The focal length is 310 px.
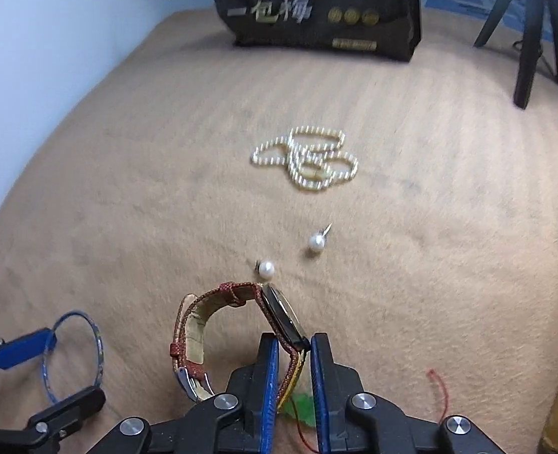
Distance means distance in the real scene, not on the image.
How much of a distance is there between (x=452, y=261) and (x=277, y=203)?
0.110 m

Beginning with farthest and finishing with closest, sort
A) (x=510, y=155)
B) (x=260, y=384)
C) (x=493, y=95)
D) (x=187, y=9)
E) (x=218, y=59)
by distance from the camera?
(x=187, y=9), (x=218, y=59), (x=493, y=95), (x=510, y=155), (x=260, y=384)

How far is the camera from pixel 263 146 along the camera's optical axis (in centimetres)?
22.8

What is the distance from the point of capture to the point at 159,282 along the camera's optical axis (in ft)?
0.604

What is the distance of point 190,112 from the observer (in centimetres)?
28.3

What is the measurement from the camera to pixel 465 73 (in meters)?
0.243

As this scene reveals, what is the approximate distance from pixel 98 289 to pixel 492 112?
0.346 m

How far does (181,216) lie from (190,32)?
1.363 ft

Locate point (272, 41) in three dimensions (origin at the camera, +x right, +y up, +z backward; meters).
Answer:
(-0.010, 0.227, -0.328)

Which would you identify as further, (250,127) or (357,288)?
(250,127)

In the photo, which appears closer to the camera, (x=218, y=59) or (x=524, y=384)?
(x=524, y=384)

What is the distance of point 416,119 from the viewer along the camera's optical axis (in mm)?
214

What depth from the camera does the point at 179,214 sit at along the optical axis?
21.0cm

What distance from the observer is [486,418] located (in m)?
0.100

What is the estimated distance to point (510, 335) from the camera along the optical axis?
11.7 cm

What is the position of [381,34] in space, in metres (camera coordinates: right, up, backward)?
(0.097, 0.195, -0.252)

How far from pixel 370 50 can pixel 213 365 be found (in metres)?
0.315
